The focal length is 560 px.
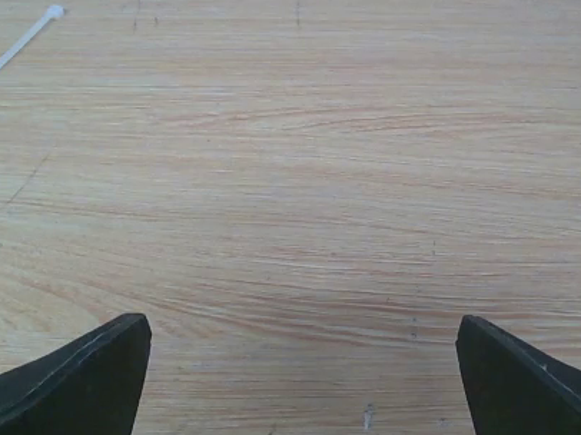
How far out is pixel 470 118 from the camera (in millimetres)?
303

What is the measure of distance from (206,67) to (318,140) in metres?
0.086

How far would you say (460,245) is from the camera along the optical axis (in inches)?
9.89

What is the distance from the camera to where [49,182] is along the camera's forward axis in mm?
279

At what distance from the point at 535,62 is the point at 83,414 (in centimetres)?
32.2

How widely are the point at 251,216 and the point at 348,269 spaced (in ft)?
0.174

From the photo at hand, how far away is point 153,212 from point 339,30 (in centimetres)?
17.1

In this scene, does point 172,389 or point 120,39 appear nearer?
point 172,389

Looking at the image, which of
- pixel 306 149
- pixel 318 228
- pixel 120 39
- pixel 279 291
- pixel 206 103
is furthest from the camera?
pixel 120 39

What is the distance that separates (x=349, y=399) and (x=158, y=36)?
0.249 metres

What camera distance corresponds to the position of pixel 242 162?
285mm

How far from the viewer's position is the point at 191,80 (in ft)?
1.064

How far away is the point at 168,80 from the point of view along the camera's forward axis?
1.064 feet

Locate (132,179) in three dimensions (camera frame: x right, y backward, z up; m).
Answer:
(-0.076, -0.279, 0.018)

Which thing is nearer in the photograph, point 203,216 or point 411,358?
point 411,358

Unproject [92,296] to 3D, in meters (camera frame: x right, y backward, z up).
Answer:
(-0.083, -0.239, -0.034)

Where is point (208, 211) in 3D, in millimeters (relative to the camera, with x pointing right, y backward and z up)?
(-37, -266, 3)

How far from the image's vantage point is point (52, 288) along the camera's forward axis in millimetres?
241

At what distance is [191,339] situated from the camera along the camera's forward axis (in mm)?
225

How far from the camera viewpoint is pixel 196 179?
0.913ft

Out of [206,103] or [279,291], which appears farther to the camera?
[206,103]

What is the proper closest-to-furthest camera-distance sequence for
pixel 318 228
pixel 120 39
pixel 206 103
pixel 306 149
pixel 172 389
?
1. pixel 172 389
2. pixel 318 228
3. pixel 306 149
4. pixel 206 103
5. pixel 120 39

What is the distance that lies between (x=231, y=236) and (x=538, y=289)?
0.455 feet
